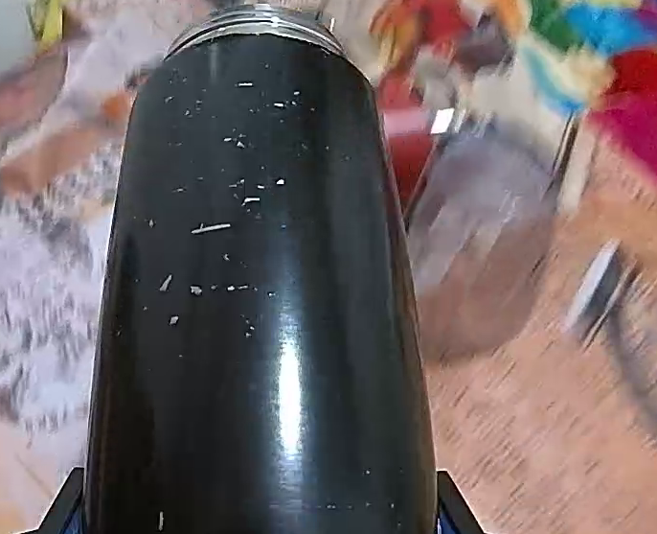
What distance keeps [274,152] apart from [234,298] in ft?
0.098

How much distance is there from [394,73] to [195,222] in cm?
44.3

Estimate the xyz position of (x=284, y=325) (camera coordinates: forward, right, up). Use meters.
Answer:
(0.089, -0.007, -0.009)

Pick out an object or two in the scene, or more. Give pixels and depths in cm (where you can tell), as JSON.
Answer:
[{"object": "black flask", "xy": [262, 392], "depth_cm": 8.3}, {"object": "clear glass", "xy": [473, 248]}]

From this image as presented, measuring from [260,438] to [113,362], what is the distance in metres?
0.031

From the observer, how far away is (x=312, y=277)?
94 millimetres

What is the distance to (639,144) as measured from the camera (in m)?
0.474

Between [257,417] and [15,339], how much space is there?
0.235 m

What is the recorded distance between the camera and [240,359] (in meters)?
0.085

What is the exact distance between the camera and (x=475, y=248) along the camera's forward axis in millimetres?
221

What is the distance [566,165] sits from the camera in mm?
471

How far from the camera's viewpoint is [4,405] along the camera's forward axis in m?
0.243

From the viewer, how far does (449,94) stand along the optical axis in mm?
457

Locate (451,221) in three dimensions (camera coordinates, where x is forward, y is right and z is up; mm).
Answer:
(224, 47, 18)

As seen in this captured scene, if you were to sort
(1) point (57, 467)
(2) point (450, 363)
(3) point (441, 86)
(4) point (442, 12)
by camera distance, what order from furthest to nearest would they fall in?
1. (4) point (442, 12)
2. (3) point (441, 86)
3. (2) point (450, 363)
4. (1) point (57, 467)

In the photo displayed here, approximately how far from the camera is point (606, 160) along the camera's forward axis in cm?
46.3

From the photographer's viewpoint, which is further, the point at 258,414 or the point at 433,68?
the point at 433,68

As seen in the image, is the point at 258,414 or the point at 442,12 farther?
the point at 442,12
